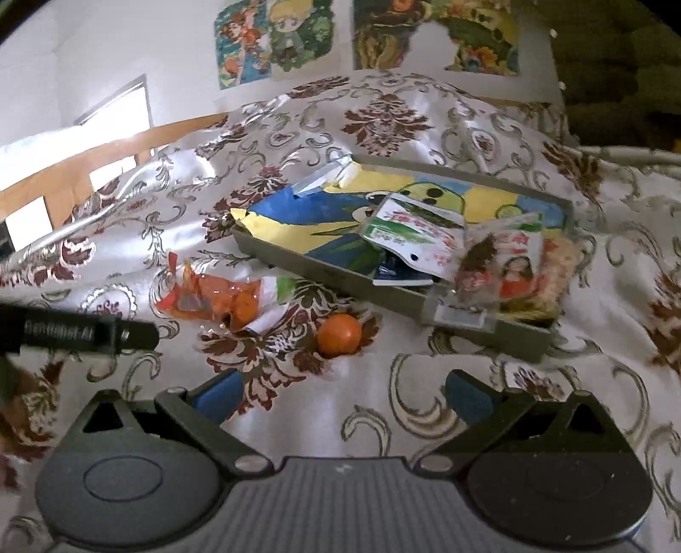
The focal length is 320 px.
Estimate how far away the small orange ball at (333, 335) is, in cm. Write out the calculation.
True size ≈ 3.4 cm
Opposite edges: (316, 337), (361, 332)
Apparent size = sqrt((361 - 316)^2 + (337 - 332)^2) = 45 px
Depth = focal length * true size / apparent size = 320 * 3.4 / 45 = 24.2 cm
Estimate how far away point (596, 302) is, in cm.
21.7
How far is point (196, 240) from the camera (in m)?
0.396
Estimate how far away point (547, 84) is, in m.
0.667
